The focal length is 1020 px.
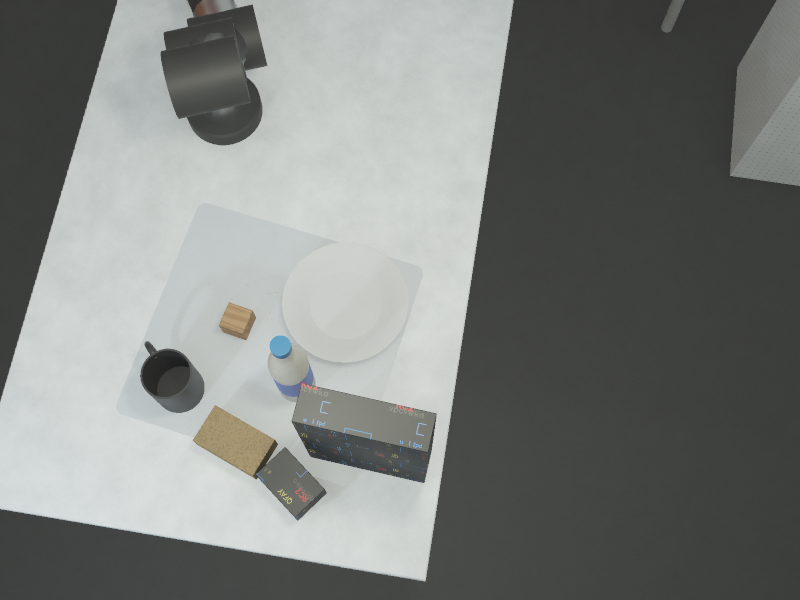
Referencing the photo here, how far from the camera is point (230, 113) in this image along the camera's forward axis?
1735mm

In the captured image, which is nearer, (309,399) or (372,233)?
(309,399)

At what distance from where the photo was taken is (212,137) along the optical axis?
1750 mm

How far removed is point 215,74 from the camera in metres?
1.46

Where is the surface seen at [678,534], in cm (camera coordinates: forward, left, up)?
(217.4, -59.5, -50.1)

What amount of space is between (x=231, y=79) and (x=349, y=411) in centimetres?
51.2

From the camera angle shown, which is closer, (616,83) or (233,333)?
(233,333)

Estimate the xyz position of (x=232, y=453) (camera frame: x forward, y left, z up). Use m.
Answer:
(1.568, 0.258, -0.236)

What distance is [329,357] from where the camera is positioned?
163.4 centimetres

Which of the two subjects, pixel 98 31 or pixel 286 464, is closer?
pixel 286 464

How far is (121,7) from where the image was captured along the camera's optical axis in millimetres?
1868

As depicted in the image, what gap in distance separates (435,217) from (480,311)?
24.91 inches

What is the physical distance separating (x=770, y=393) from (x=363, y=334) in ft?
3.55

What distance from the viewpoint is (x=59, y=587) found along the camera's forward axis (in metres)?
2.15

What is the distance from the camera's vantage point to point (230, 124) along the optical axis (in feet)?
5.75

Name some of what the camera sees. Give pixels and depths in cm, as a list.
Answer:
- box (291, 483): 155.0 cm

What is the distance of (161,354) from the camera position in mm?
1571

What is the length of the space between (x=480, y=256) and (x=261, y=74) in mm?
765
